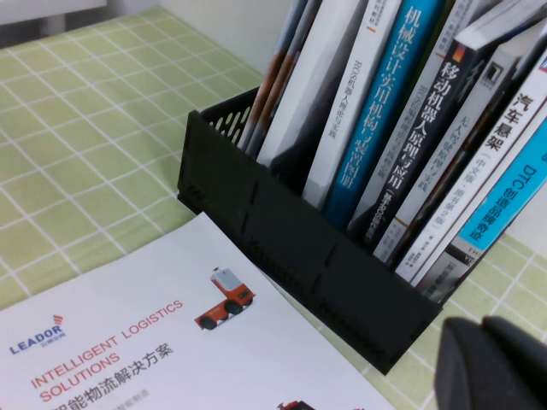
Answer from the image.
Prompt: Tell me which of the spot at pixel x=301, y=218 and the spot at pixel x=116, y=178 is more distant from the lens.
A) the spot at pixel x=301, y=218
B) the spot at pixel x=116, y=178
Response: B

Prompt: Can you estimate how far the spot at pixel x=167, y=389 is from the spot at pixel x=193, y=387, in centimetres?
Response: 1.8 cm

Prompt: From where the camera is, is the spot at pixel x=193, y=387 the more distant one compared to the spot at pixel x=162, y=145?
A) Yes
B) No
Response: B

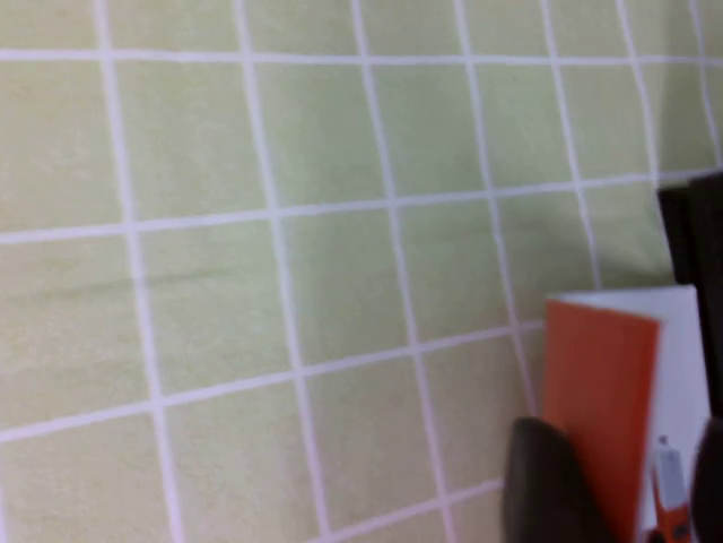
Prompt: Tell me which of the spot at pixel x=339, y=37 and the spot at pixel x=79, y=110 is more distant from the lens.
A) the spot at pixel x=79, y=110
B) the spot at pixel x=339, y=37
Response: B

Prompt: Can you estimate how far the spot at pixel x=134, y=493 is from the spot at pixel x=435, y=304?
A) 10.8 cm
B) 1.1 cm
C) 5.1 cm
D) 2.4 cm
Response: A

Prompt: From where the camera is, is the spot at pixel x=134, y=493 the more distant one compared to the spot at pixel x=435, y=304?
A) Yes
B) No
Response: B

